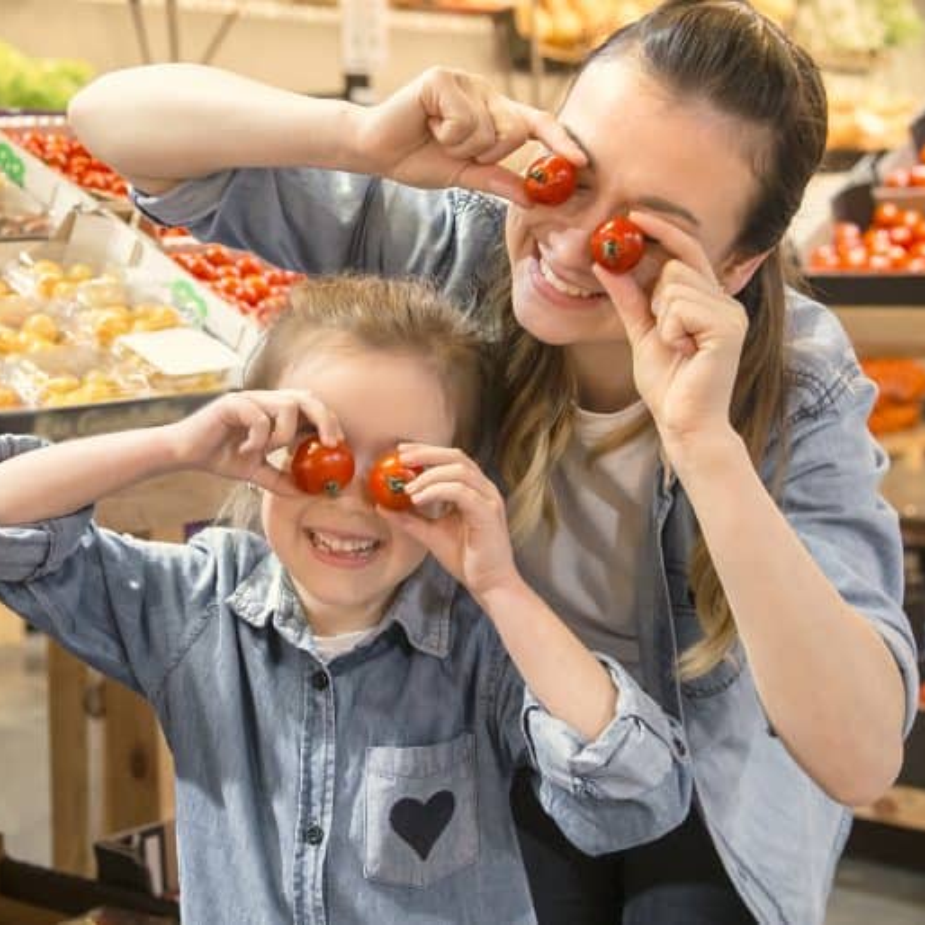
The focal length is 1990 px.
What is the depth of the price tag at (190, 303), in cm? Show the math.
Edge pixels: (173, 281), (204, 327)
Real span ≈ 7.8 cm
Span in the image = √((204 - 173)² + (327 - 281)²) = 55 px
Depth = focal length × real span / span in the image = 1990 × 7.8 / 55 = 282.2 cm
